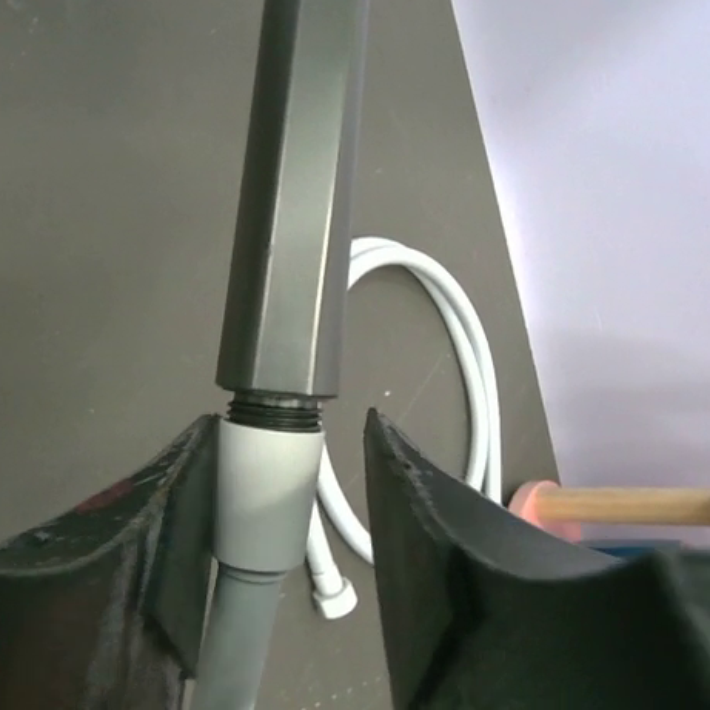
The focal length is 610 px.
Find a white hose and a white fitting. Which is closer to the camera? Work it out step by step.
White hose: at (373, 254), depth ≈ 42.7 cm
White fitting: at (267, 467), depth ≈ 12.0 cm
Comparison: 12.0 < 42.7
Closer to the camera: white fitting
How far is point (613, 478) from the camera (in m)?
0.680
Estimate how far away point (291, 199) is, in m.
0.120
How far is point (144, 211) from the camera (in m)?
0.310
